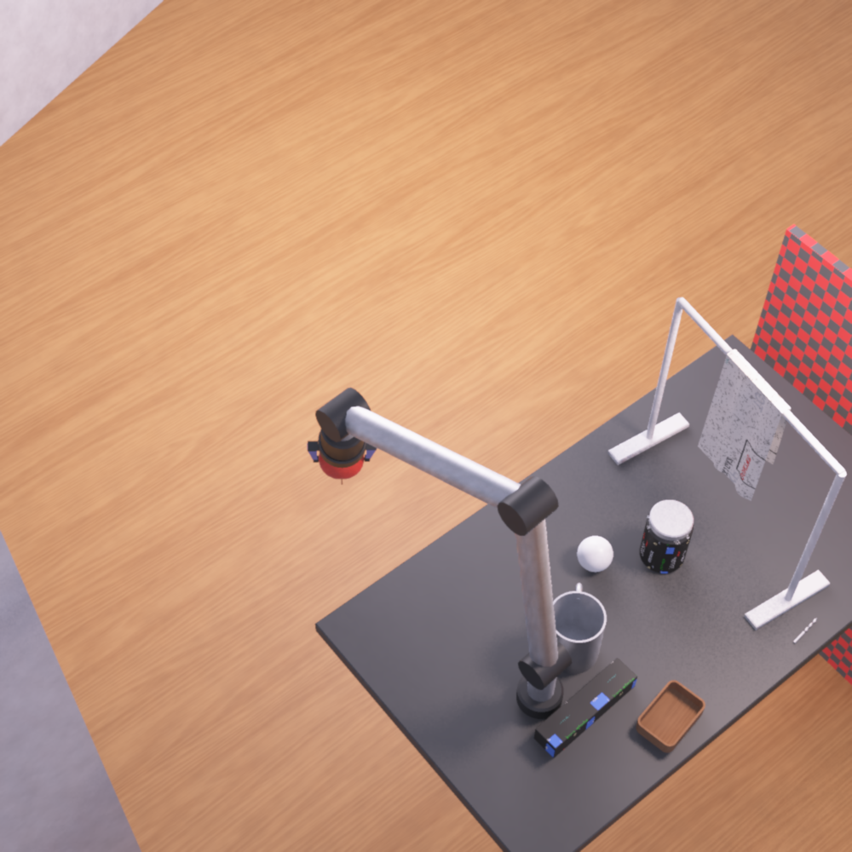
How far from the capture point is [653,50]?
4.573m

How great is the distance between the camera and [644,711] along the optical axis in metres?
2.352

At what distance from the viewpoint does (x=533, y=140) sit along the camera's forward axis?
171.03 inches

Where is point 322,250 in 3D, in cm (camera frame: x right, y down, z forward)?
(-28.6, -48.3, 408.9)

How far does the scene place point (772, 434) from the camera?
2.281 metres

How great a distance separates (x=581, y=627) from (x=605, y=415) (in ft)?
4.514

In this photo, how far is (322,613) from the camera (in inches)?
135.51

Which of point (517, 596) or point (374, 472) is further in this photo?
point (374, 472)

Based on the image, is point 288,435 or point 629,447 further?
point 288,435

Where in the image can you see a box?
[584,707]

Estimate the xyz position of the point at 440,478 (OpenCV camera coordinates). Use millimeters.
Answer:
(20, 73, 2075)

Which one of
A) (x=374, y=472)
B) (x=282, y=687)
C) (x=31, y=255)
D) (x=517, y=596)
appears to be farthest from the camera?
(x=31, y=255)

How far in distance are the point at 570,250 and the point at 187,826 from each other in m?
1.871

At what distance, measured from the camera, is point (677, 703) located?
7.828 ft

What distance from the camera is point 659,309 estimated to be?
397.7cm

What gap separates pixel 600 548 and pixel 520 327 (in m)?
1.525

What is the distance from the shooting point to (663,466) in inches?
104.46

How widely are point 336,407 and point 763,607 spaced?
2.732ft

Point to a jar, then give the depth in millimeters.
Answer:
[666,537], 2432 millimeters
